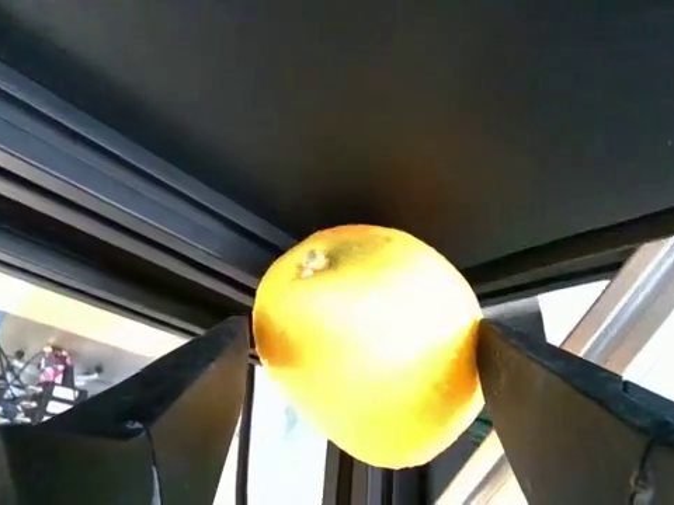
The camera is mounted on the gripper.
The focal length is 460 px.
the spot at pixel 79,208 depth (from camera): 0.109 metres
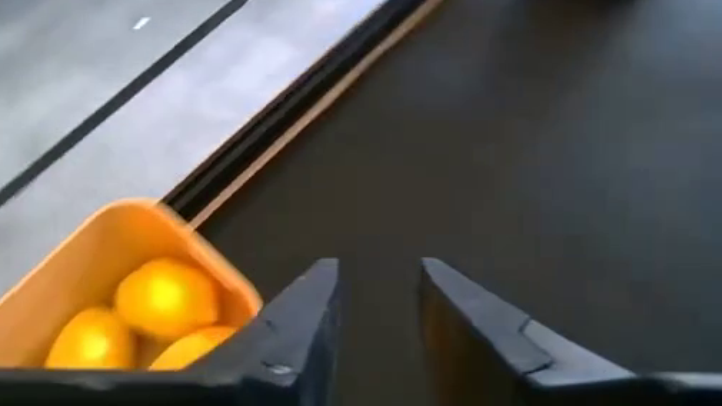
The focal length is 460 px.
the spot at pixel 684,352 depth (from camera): 0.273 metres
